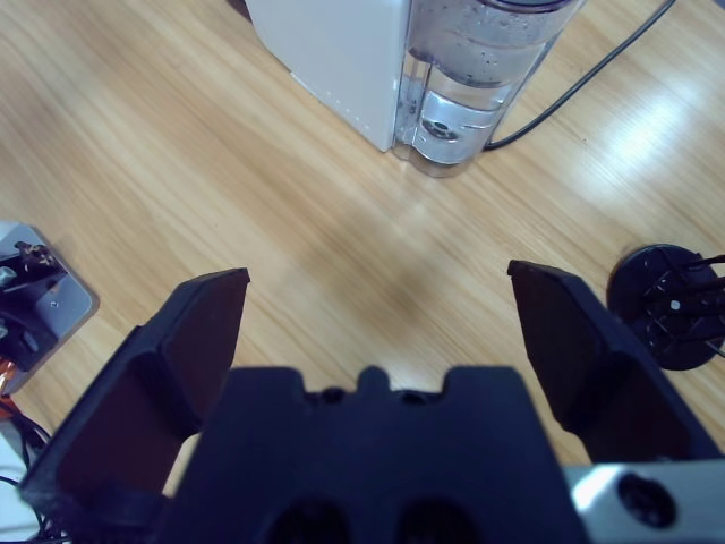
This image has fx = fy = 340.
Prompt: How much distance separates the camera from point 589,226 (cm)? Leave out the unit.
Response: 30.8

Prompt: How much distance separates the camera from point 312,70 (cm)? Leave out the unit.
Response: 29.4

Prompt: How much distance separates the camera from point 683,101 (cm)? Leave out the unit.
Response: 33.3

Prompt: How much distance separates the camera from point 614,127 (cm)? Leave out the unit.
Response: 32.6

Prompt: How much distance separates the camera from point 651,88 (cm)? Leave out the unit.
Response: 33.5

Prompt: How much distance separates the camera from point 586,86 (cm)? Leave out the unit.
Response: 33.3

